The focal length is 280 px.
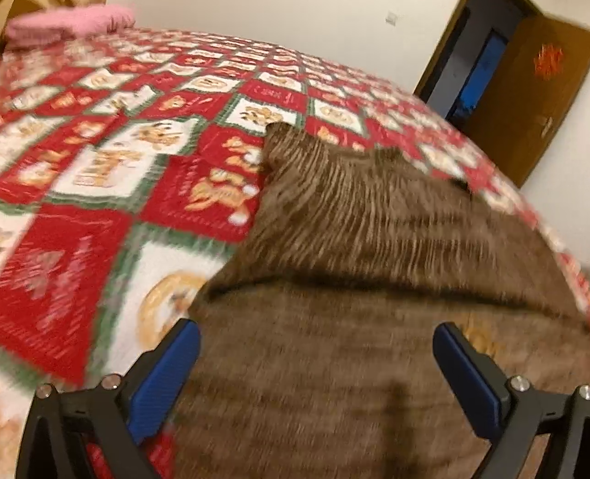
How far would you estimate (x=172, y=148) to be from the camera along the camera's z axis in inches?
7.33

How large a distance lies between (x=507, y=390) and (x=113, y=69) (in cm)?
54.5

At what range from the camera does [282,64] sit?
562 mm

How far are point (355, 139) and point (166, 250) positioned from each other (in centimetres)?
25.5

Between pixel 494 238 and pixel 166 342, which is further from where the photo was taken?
pixel 494 238

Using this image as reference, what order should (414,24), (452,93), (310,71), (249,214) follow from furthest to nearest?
(452,93), (414,24), (310,71), (249,214)

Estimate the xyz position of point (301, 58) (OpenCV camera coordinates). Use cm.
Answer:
(1.0, -57.9, 76.4)

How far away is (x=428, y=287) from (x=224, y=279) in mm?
110

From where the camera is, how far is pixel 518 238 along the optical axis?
0.251 meters

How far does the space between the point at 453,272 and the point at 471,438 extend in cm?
10.3

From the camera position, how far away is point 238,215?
155 mm

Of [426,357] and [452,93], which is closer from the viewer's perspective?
[426,357]

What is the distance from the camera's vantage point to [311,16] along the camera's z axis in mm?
1424

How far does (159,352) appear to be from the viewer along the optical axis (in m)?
0.076

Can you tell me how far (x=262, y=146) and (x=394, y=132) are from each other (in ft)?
0.846

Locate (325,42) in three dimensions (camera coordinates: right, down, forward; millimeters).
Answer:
(184, -1343, 1561)

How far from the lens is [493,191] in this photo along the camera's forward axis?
37.4 cm

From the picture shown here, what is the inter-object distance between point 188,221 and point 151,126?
12.9cm

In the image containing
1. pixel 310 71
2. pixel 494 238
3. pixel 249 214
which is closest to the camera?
pixel 249 214

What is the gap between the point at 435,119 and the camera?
25.95 inches

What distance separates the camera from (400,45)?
1.558 metres

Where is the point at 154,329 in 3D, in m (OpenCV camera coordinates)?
(-0.055, 0.034, 0.096)
